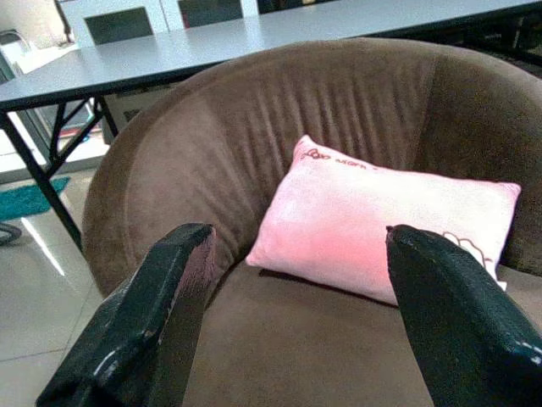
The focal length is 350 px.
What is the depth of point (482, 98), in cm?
59.6
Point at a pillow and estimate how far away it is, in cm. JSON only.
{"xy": [335, 203], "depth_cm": 56.2}
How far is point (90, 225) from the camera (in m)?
0.524
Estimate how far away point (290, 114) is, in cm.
68.3
